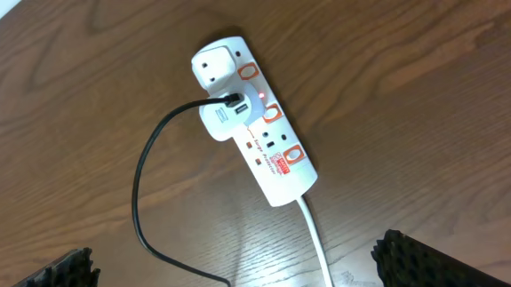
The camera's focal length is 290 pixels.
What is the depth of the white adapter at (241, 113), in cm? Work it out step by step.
True size ~ 20.4 cm
Edges: (204, 47), (291, 201)
Apparent size = sqrt((291 - 204)**2 + (201 - 47)**2) = 177 px
Depth = focal length * true size / apparent size = 290 * 20.4 / 177 = 33.4 cm
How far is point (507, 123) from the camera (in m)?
0.302
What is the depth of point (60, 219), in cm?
45.2
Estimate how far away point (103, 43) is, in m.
0.390
